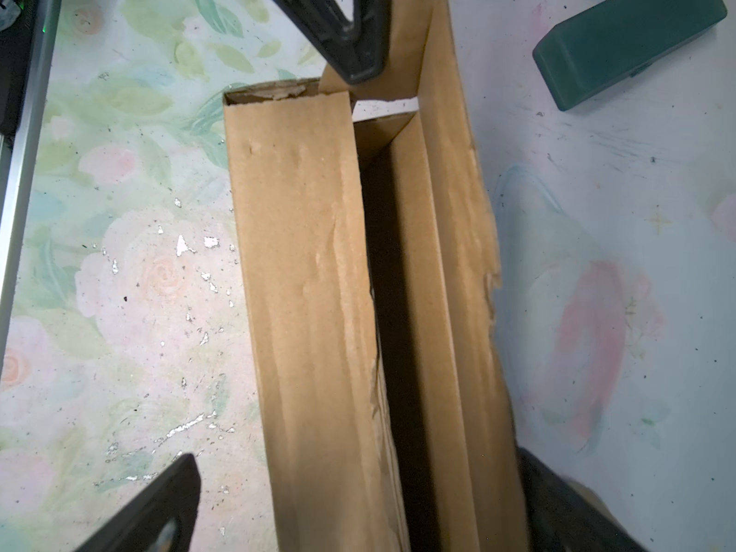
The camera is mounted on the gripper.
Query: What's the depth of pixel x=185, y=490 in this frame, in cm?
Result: Estimated at 8.0 cm.
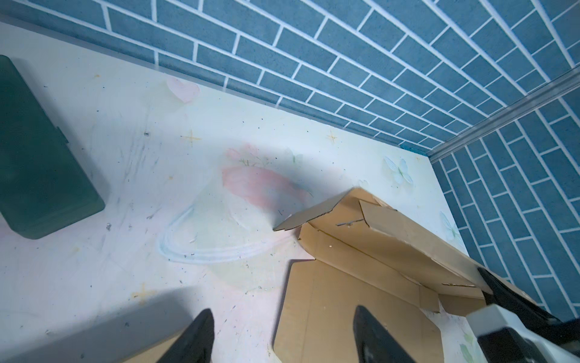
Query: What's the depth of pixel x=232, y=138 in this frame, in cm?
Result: Estimated at 36.8 cm.
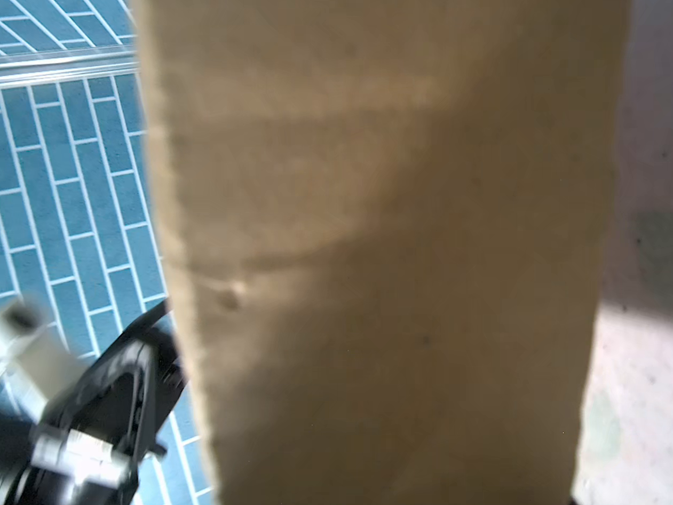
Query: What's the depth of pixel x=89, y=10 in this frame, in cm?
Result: Estimated at 62.4 cm.
